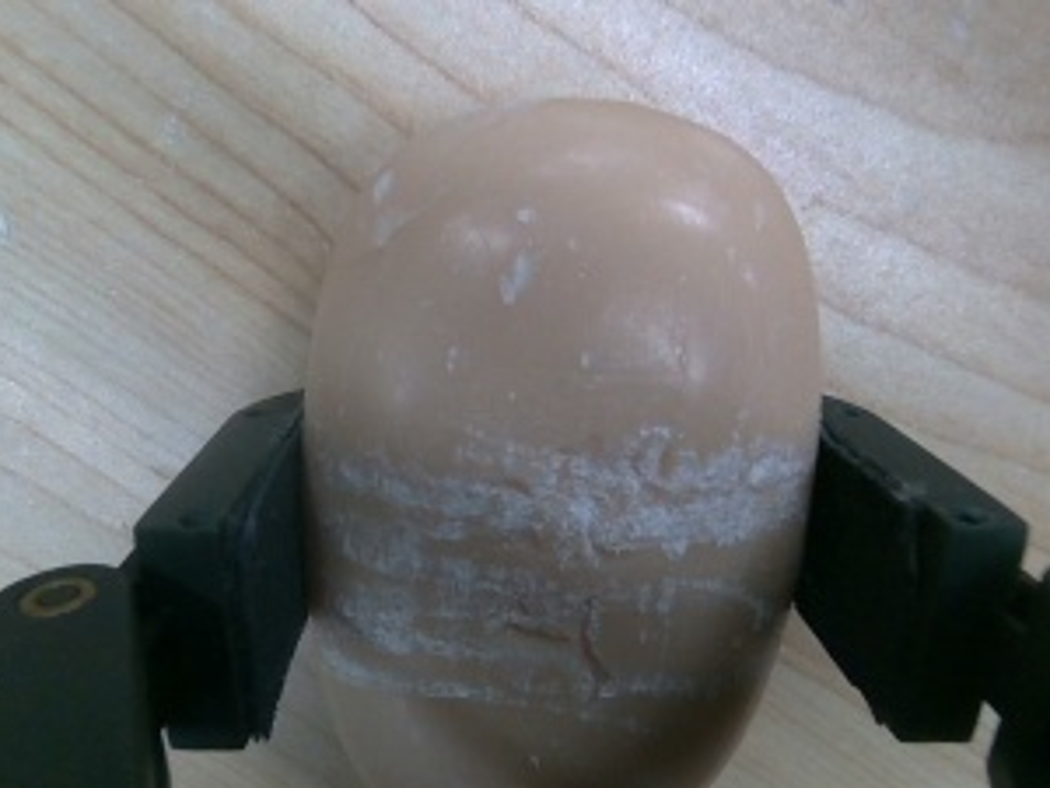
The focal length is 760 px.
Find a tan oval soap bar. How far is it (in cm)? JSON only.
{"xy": [561, 422], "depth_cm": 6.7}
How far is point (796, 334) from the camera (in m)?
0.071
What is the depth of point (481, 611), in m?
0.072
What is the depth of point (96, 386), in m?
0.100
